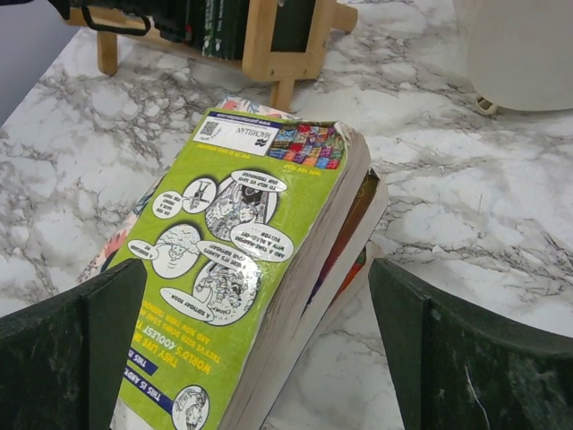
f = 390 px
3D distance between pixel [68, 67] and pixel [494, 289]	29 in.
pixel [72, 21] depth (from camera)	15 in.
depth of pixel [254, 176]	10 in.
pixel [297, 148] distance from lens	10 in.
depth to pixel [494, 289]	14 in.
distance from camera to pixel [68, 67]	27 in.
